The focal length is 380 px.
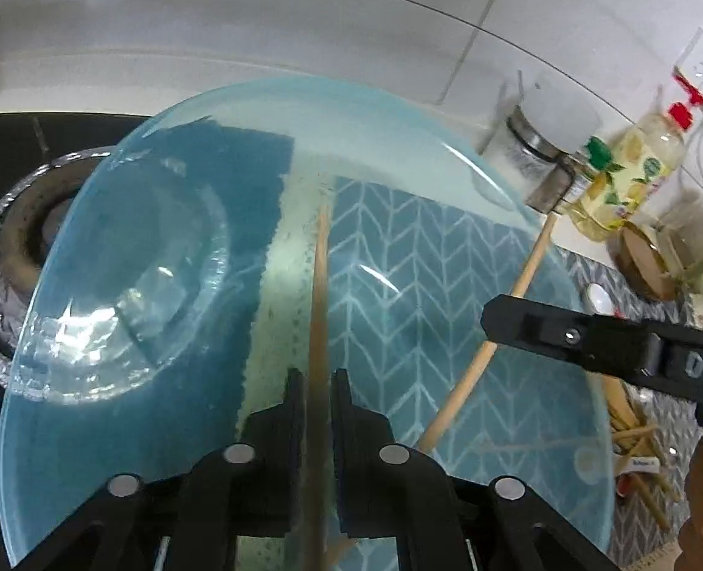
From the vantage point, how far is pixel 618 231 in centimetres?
43.1

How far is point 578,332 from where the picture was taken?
10.9 centimetres

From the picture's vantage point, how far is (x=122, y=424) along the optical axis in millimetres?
170

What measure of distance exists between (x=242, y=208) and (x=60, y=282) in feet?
0.596

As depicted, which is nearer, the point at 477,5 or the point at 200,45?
the point at 477,5

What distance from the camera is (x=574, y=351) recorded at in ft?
0.355

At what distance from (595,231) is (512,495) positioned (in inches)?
19.35

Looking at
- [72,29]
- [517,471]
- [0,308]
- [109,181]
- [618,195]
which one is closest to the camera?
[109,181]

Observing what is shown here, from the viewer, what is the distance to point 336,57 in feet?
1.143

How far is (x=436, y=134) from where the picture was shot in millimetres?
220

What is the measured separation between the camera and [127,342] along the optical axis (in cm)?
19.4

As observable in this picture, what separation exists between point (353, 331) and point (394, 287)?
55 mm

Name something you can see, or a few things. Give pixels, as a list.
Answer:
- blue glass bowl (258, 118)

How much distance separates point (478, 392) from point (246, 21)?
40.7 centimetres

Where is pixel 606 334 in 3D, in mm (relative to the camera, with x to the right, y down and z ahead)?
(75, 14, 91)

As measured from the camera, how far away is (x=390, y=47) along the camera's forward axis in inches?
13.31

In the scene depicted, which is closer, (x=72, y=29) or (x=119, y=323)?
(x=119, y=323)

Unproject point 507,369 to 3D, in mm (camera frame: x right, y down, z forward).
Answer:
(129, 68, 284)
